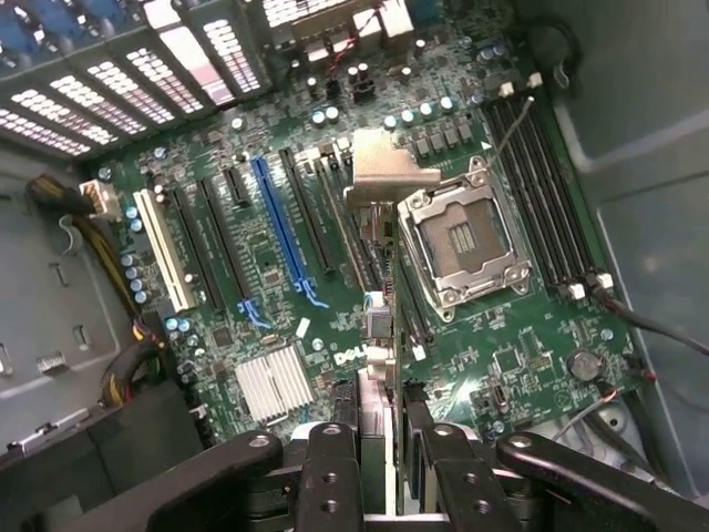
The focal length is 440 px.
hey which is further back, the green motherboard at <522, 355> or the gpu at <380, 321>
green motherboard
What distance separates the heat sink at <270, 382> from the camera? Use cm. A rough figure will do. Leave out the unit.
30
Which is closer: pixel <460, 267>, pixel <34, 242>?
pixel <34, 242>
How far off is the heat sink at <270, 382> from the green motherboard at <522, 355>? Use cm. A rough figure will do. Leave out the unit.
18
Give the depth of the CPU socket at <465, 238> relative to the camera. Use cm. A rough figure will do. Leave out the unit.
30
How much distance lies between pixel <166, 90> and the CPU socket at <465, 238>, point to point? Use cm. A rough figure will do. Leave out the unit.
21
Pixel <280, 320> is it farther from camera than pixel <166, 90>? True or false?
True.
